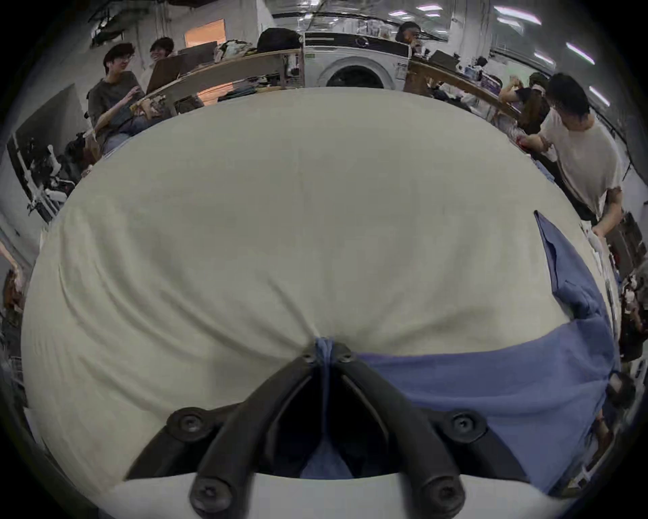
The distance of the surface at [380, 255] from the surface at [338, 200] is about 5.9cm.
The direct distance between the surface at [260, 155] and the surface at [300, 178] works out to 7.4cm.
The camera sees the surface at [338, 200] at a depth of 15.2cm.
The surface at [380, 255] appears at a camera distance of 12.6cm.
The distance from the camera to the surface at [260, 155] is 19.4cm.
